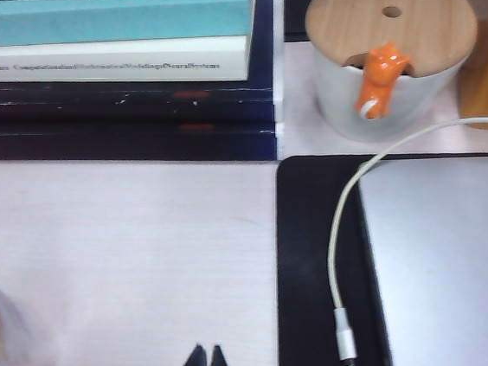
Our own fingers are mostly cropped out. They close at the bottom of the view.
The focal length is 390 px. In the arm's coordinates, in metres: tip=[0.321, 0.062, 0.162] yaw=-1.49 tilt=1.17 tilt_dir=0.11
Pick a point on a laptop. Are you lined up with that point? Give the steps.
Laptop: pixel (442, 271)
Where the gripper would land if lowered vertically: below the image
Error right in the image ≈ 0.106 m
Error up in the image ≈ 0.072 m
Image right, in the arm's axes = (cos(yaw), sin(yaw)) = (cos(-1.49), sin(-1.49)) = (0.081, -0.997)
Image up, in the arm's axes = (-sin(yaw), cos(yaw)) = (0.997, 0.081)
Move = error right × image right + error up × image up = 0.106 × (0.081, -0.997) + 0.072 × (0.997, 0.081) = (0.080, -0.100) m
New position = tip + move = (0.321, 0.062) + (0.080, -0.100) = (0.401, -0.038) m
Distance to move = √(0.080² + (-0.100)²) = 0.128 m
Lined up (within 0.02 m)? 0.128 ≥ 0.02, so no
